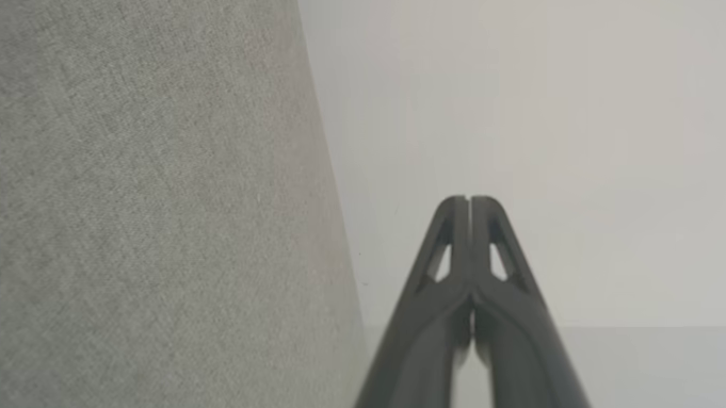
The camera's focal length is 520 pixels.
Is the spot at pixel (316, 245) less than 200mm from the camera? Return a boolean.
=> false
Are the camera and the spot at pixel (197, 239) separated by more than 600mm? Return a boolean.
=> false
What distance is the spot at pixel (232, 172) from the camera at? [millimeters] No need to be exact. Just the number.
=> 292
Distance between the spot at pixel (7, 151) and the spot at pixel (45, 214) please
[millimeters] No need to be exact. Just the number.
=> 24
